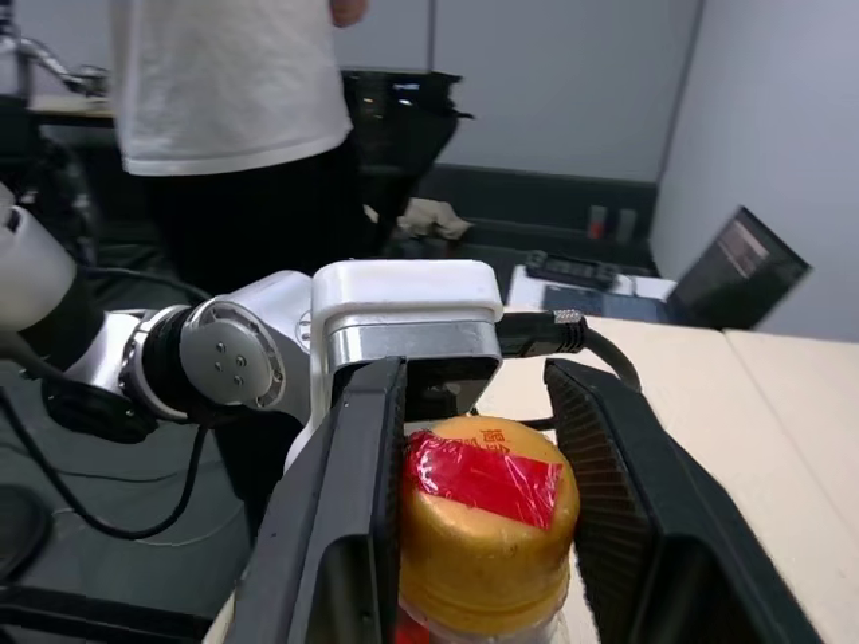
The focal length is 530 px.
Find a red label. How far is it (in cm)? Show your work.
Location: (490, 479)
Edges: (410, 445), (556, 490)
Apparent span = √((556 - 410)² + (490 - 445)²) = 153 px
Actual span ≈ 2.3 cm
Depth = focal length × actual span / apparent span = 530 × 2.3 / 153 = 8.0 cm
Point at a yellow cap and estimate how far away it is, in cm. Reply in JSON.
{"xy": [485, 573], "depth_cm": 7.8}
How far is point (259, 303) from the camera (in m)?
0.254
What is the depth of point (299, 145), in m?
0.763
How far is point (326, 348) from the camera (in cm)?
12.3
